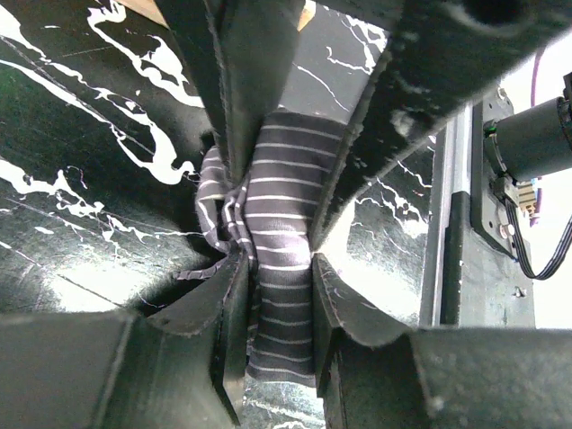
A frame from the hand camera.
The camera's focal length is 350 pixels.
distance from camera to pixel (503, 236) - 11.8 in
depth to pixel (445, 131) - 13.1 in
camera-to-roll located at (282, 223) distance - 4.9 in
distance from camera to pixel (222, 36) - 3.3 in
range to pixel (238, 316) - 3.5 in
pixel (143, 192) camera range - 5.5 in
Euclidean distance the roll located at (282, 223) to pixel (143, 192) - 2.3 in
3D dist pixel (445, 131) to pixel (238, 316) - 12.3 in
